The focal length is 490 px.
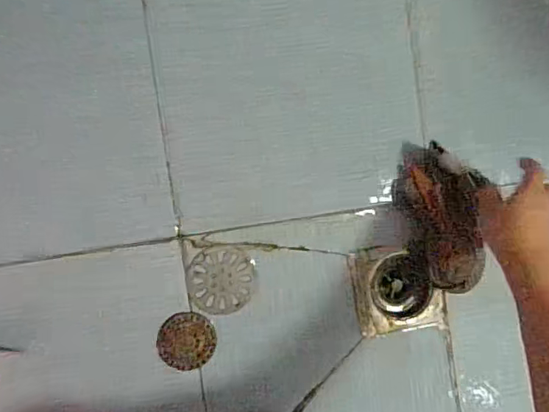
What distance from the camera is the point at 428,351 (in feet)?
1.969

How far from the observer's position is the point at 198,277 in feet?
1.761

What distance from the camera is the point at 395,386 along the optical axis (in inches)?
23.41

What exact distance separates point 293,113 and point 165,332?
11.63 inches

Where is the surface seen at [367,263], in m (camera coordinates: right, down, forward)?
(0.110, 0.068, 0.583)

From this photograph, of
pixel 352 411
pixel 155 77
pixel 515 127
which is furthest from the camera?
pixel 515 127

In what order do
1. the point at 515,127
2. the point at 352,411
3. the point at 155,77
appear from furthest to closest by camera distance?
the point at 515,127 → the point at 352,411 → the point at 155,77

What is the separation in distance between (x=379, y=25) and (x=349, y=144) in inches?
5.63

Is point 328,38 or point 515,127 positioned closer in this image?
point 328,38

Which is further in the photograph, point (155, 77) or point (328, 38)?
point (328, 38)

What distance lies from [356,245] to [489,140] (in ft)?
1.231

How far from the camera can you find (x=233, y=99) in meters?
0.566

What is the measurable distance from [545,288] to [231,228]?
1.019 feet

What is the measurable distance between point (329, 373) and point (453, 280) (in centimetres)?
17.9

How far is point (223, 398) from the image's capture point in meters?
0.541

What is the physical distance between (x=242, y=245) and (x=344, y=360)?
0.599ft

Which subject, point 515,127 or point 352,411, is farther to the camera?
point 515,127

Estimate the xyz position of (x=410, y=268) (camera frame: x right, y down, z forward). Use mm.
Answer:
(162, 74, 588)

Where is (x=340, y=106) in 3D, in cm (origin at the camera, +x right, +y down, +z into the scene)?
(7.9, -12.0, 59.6)

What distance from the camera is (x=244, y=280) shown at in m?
0.553

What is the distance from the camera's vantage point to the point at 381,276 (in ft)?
1.925

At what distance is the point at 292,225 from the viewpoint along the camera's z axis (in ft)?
1.887

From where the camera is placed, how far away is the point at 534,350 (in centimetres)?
40.6
